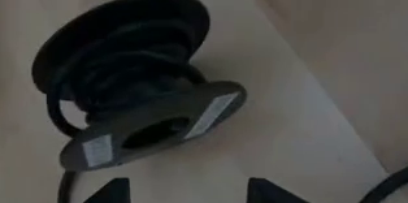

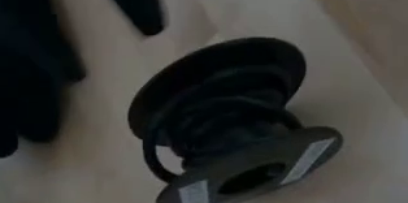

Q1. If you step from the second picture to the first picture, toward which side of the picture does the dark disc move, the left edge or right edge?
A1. left edge

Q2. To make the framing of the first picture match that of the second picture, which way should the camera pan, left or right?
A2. left

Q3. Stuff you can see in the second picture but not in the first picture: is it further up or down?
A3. up

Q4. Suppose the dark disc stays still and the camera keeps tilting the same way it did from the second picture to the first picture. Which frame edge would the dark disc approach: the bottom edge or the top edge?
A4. the top edge

